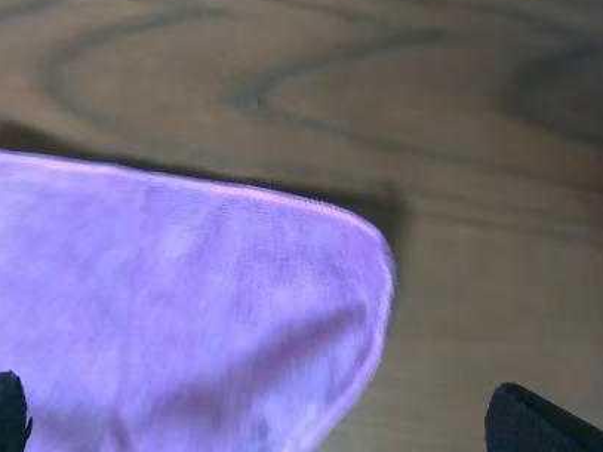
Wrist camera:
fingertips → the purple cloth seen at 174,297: 0.158 m.
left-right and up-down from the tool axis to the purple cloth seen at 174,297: 0.042 m left and 0.057 m down.
